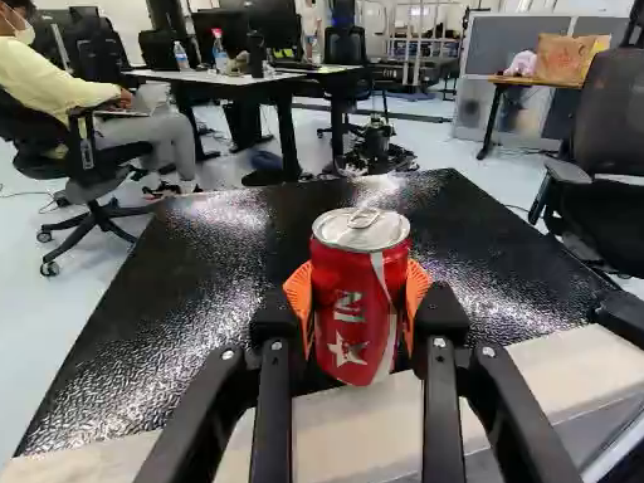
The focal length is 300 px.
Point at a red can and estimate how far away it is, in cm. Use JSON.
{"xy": [360, 245], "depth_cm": 14.9}
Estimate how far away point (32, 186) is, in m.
2.346
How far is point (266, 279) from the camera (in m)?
0.282
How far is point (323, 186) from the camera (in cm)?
45.7
